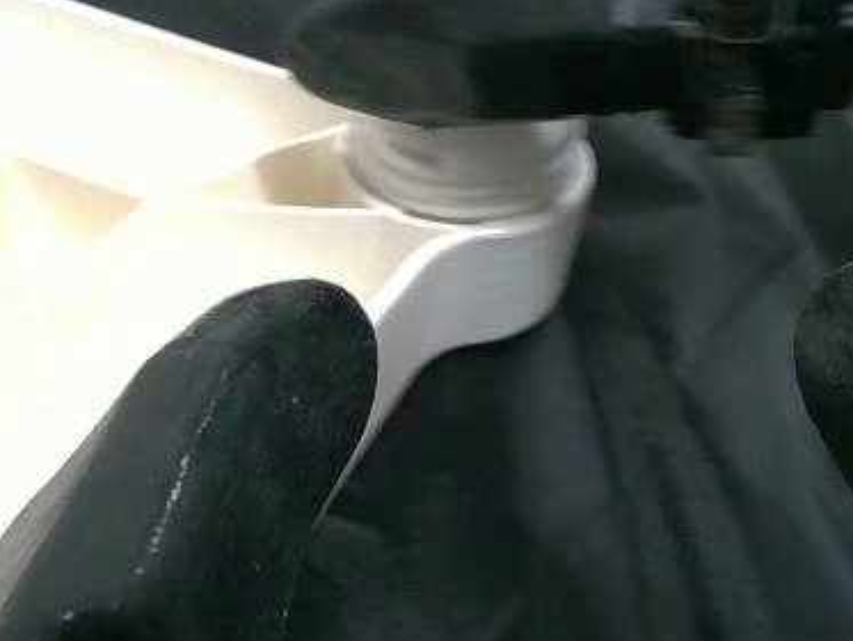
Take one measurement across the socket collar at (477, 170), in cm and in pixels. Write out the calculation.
True size ≈ 5.3 cm
Edge pixels: (343, 168), (588, 173)
Apparent size = √((588 − 343)² + (173 − 168)²) = 245 px
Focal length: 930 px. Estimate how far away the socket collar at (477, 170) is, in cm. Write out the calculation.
Depth = focal length × true size / apparent size = 930 × 5.3 / 245 = 20.1 cm
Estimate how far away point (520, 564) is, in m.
0.170
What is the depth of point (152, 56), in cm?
21.9
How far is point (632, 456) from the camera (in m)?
0.192
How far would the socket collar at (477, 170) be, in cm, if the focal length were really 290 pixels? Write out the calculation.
Depth = focal length × true size / apparent size = 290 × 5.3 / 245 = 6.3 cm
